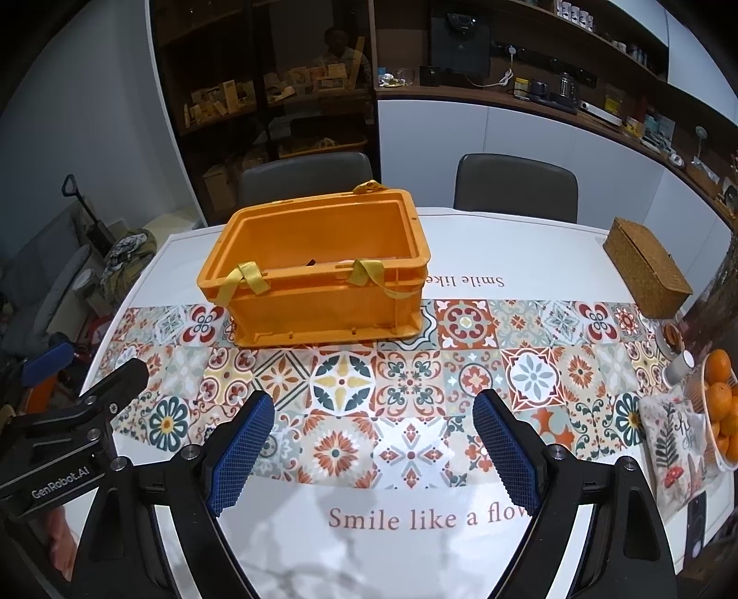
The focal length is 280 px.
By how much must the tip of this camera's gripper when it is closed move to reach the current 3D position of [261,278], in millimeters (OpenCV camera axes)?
(-128, -80, 175)

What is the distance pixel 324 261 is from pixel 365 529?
1.424ft

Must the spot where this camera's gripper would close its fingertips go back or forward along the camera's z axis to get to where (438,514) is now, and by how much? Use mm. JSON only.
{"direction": "forward", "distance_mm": 134}

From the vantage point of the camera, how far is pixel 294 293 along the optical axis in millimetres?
328

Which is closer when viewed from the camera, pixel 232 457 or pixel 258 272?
pixel 232 457

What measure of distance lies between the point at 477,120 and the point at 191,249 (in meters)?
1.004

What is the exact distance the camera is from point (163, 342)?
1.437 feet

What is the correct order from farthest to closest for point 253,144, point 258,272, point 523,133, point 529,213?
point 253,144
point 523,133
point 529,213
point 258,272

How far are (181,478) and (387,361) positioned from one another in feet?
1.138

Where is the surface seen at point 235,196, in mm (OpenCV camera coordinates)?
(-664, -579, 1164)

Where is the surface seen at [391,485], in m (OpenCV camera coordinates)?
(0.021, 0.196, 0.291)

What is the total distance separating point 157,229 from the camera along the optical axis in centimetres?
126.5

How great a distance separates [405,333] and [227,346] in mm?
290

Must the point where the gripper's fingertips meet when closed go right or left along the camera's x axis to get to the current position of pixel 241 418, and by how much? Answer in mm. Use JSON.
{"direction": "left", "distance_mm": 50}

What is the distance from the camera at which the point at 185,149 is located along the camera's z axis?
2.856 ft

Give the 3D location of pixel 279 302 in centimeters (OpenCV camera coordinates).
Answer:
(-12.1, -1.9, 35.1)

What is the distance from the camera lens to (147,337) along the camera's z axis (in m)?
0.447

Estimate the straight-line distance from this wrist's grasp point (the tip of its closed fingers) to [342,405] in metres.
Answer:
0.246

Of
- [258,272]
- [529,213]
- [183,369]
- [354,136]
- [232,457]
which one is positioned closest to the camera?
[232,457]

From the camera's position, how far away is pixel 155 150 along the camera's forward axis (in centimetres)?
105.0

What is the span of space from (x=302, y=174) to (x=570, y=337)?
718 millimetres

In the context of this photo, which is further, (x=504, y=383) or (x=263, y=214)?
(x=263, y=214)

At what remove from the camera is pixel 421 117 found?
0.782 m

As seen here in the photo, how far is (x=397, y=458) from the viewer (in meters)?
0.312

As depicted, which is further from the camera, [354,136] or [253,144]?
[253,144]

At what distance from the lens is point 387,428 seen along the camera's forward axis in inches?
13.26

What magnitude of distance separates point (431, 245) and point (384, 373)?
301mm
